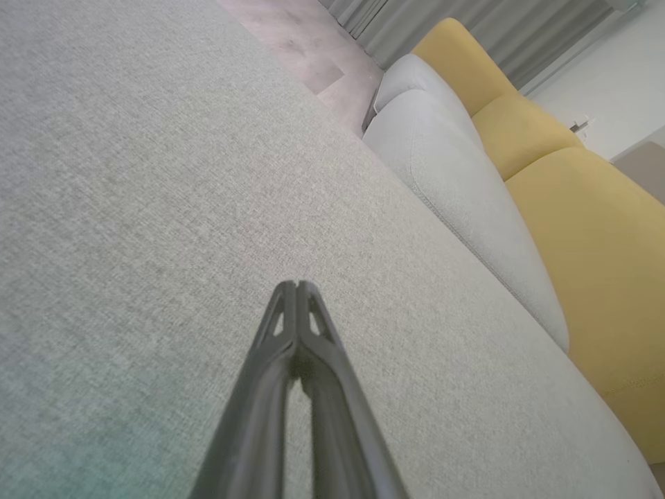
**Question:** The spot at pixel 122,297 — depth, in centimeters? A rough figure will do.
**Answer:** 11 centimeters.

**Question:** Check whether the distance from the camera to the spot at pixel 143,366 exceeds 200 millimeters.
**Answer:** No.

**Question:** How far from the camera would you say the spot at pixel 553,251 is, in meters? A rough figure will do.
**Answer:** 1.09 meters.

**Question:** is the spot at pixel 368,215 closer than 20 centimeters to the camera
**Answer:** No.

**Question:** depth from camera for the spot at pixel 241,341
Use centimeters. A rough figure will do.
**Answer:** 13 centimeters.

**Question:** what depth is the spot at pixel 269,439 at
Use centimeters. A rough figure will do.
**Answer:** 6 centimeters.

